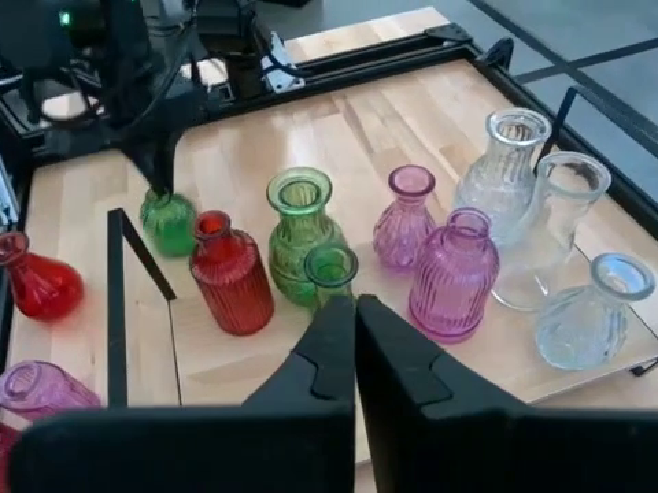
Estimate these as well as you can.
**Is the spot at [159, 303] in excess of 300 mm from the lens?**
yes

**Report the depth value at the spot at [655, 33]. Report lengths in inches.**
88.7 in

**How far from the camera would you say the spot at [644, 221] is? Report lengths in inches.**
20.3 in

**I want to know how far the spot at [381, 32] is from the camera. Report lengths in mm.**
799 mm

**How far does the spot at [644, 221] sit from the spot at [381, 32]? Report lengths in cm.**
52.5 cm

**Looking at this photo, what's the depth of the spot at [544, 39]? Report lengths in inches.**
90.0 in

